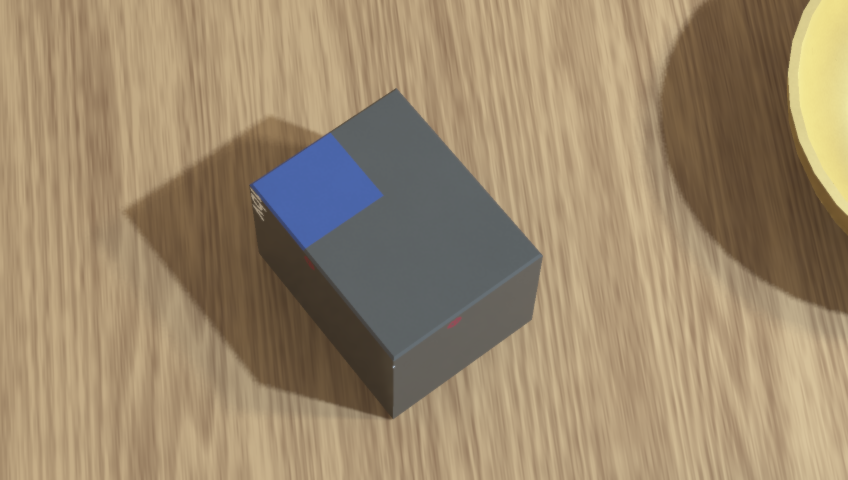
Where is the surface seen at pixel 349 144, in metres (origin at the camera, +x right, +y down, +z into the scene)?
(-0.022, -0.028, 0.564)

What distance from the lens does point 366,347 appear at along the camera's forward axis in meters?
0.554

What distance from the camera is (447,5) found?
0.643 metres

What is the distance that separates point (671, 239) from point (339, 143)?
0.376ft

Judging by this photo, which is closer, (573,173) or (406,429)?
(406,429)

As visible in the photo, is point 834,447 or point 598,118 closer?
point 834,447

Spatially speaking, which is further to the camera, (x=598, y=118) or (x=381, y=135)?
(x=598, y=118)

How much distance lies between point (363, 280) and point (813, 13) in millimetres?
164

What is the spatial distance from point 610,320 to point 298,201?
0.108 metres

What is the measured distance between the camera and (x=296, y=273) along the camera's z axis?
1.883 feet

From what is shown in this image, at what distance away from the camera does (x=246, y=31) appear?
2.089ft

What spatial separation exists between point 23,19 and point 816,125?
0.854 feet

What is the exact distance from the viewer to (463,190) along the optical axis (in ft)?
1.833

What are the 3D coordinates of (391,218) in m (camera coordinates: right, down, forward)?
(-0.009, -0.006, 0.554)

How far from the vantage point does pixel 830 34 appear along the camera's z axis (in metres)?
0.610

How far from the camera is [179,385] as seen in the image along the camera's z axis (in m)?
0.583

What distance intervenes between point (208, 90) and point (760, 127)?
0.180m

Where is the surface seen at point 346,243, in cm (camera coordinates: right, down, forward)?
(-2.2, 0.1, 55.1)

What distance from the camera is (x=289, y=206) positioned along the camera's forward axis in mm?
555

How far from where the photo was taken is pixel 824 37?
60.8cm
